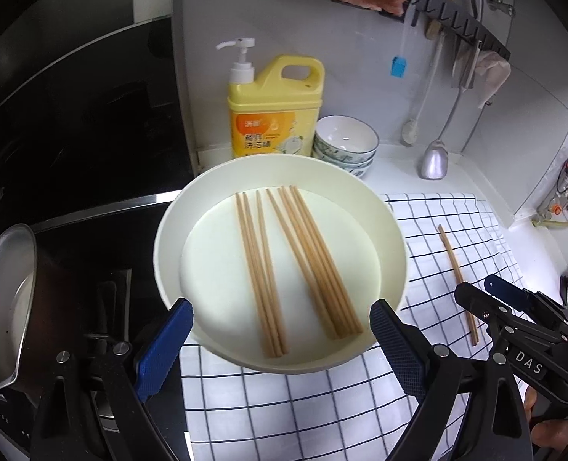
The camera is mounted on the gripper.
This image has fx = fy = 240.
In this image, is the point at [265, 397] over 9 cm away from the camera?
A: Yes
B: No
A: Yes
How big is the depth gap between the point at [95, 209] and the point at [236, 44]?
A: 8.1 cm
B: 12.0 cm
B: 12.0 cm
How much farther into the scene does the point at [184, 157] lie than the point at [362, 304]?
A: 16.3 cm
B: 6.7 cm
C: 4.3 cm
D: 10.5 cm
B: 6.7 cm
